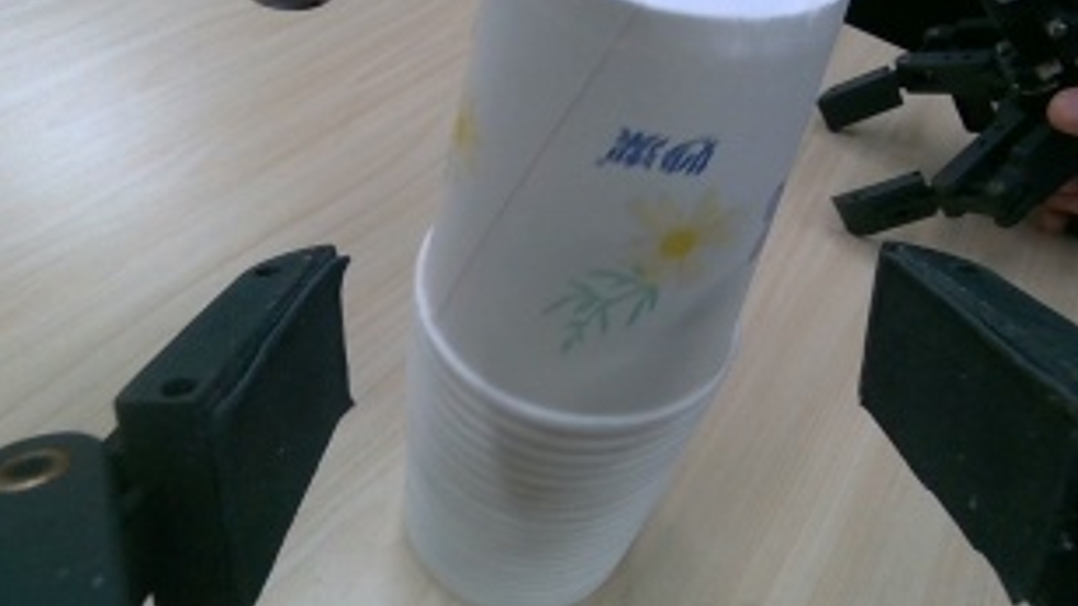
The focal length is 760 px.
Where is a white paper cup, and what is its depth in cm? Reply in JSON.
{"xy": [533, 478], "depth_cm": 16.1}
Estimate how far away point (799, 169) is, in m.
0.388
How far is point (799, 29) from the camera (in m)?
0.095
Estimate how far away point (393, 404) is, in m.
0.259
